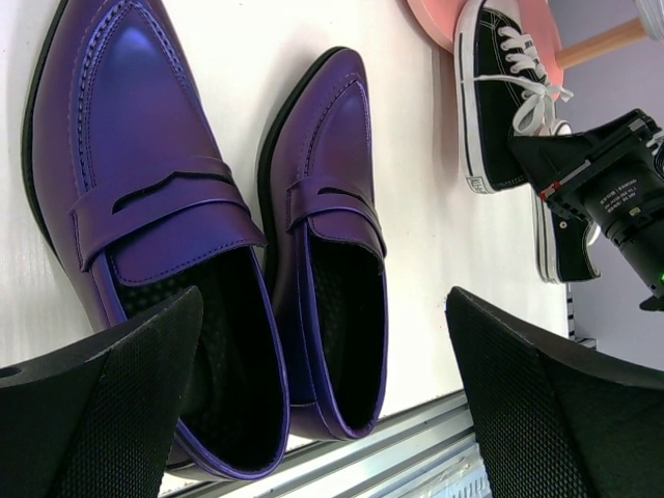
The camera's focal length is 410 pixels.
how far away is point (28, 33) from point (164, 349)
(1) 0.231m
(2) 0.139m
1
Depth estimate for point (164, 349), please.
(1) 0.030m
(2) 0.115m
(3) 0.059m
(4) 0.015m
2
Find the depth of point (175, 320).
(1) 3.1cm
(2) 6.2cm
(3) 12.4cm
3
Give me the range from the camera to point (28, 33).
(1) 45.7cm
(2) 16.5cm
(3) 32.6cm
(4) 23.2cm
4
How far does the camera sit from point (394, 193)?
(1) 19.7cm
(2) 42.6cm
2
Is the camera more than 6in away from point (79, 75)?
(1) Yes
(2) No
1
